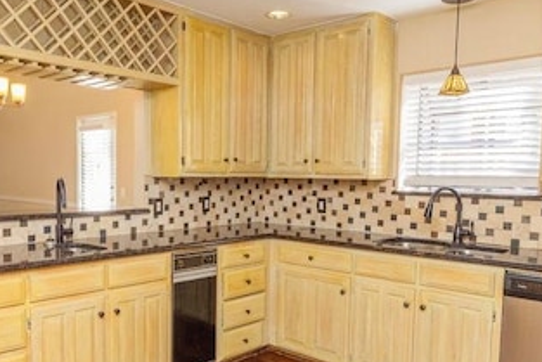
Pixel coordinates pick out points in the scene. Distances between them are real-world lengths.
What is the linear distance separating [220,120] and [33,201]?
4034 mm

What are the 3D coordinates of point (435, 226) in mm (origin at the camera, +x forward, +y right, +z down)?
(3594, 1089, 316)

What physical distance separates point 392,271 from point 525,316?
0.74m

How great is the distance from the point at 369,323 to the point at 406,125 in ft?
4.72

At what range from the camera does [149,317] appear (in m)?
2.96

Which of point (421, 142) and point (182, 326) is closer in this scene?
point (182, 326)

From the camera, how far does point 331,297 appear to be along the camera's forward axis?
11.4 feet

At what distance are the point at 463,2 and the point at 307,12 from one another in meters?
0.96

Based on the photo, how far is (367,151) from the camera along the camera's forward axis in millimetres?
3640

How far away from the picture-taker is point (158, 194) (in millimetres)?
3723

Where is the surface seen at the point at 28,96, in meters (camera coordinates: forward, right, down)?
(6.61, -3.21, -1.11)

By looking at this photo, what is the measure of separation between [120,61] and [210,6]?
766 millimetres

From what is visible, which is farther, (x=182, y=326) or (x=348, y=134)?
(x=348, y=134)

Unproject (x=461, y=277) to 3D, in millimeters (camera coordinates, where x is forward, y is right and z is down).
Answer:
(2920, 1030, 542)

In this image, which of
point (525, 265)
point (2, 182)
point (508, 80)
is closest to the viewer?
point (525, 265)

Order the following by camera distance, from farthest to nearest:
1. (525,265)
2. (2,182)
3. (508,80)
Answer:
1. (2,182)
2. (508,80)
3. (525,265)

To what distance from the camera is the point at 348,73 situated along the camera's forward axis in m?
3.75

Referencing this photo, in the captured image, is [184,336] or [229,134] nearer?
[184,336]

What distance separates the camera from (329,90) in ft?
12.6

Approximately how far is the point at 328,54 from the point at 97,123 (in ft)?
8.91

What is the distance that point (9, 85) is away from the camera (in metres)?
4.90

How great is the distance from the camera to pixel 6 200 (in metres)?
7.33

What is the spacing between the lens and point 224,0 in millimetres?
3374
